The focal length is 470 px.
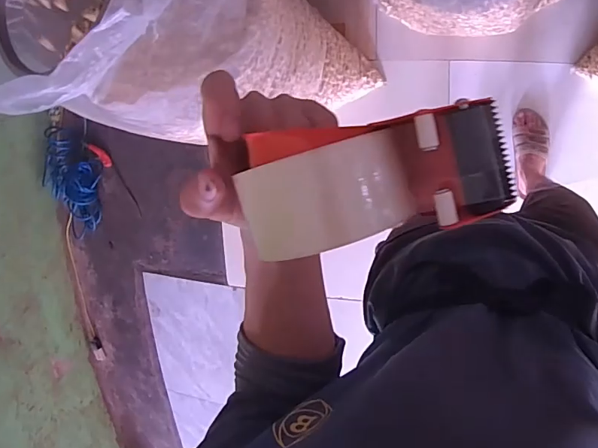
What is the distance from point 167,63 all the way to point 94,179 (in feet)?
4.72

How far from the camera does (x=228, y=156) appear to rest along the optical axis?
0.29 metres

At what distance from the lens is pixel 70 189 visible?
206.5 centimetres

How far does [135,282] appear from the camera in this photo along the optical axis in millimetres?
2103

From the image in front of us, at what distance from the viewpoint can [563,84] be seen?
1.23 m

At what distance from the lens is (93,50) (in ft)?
1.55

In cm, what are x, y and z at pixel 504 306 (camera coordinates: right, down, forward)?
(19.7, 8.6, 41.9)

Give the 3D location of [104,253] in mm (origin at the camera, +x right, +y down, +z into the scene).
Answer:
(-976, 170, 2170)

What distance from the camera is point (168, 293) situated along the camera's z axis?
2048mm

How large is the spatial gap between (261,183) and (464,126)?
0.11 m

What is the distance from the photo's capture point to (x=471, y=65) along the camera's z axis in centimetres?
130.9

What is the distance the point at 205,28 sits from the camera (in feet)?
2.40

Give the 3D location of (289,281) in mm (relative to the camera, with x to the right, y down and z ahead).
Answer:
(-8, 46, 371)

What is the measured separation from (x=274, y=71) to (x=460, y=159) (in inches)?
32.20

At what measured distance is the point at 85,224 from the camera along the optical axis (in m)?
2.14
